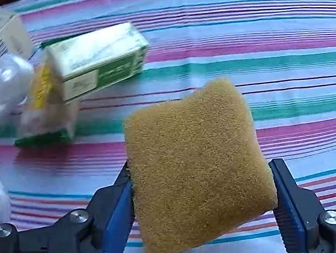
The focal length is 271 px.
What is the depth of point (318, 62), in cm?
20.7
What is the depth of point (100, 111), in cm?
19.1
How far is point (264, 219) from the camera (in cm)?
14.0
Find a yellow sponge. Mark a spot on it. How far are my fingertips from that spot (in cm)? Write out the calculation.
Where the fingertips would meet: at (206, 166), depth ≈ 12.9 cm
Yellow sponge: at (197, 172), depth ≈ 9.8 cm
Forward = object depth − fingertip depth = 9.8 − 12.9 = -3.1 cm
Right of the fingertips ≈ -0.4 cm
Down from the fingertips ≈ -0.6 cm
Straight-line distance = √(forward² + right² + down²) = √((-3.1)² + (-0.4)² + (-0.6)²) = 3.2 cm
